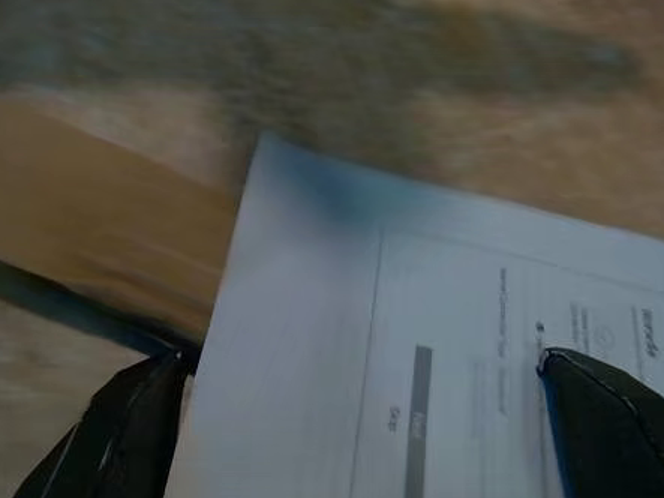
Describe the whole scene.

A white sheet with printed text and a grey bar lies at an angle, with its print running sideways. Two dark gripper fingers reach in from the bottom left and right. Behind the sheet is a blurry tan and grey-green background, with a flat brown area and a dark strip on the left.

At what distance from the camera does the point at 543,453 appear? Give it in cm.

approx. 10.2 centimetres

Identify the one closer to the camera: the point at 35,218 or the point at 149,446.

the point at 149,446

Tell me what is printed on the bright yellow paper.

The paper is white, not yellow; it has small text and a grey bar.

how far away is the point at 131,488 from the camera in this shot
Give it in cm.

approx. 7.6 centimetres

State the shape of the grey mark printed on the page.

It is a long, narrow rectangle.

